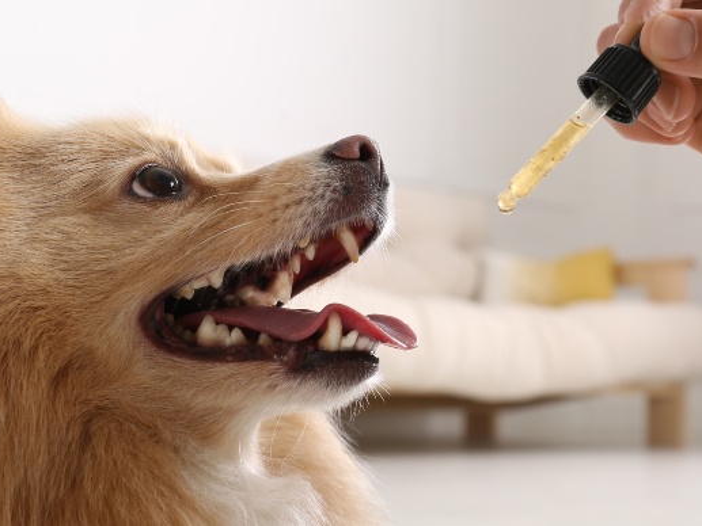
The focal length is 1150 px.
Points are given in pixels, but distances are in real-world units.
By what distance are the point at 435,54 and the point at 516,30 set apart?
0.73 meters

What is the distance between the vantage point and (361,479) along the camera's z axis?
162 centimetres

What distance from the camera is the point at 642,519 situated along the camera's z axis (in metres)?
2.69

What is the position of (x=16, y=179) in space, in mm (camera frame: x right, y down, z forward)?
(-433, -108, 1498)

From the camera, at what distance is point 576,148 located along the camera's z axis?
23.8 feet

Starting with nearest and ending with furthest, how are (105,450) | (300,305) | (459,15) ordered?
(105,450), (300,305), (459,15)

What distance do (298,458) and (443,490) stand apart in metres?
1.83

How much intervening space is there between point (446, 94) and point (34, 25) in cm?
246

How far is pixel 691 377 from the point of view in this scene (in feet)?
17.7

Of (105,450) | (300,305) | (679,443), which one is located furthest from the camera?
(679,443)

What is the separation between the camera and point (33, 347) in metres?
1.34

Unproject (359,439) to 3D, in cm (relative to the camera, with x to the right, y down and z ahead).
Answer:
(4, 87, 562)

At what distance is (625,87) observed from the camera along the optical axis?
132 centimetres

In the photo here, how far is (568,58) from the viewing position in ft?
23.7

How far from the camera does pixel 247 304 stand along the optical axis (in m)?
1.51

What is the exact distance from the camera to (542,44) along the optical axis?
23.2ft

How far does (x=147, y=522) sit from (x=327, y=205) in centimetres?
44

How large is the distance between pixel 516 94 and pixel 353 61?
1.31 metres

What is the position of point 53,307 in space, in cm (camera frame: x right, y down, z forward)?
(-35, 5, 138)

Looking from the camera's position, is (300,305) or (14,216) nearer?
(14,216)

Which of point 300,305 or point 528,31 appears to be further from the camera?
point 528,31

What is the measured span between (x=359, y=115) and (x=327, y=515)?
466 cm
